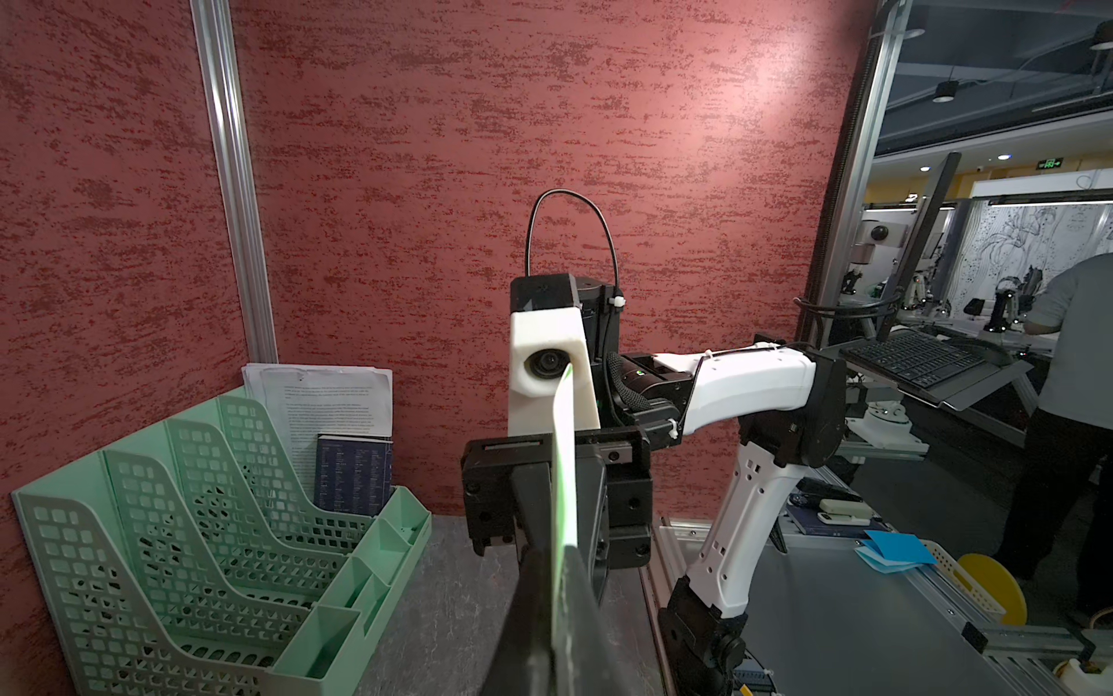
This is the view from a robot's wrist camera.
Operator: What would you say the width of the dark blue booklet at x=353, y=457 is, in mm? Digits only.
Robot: 132
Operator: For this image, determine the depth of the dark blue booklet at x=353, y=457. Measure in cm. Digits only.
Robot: 70
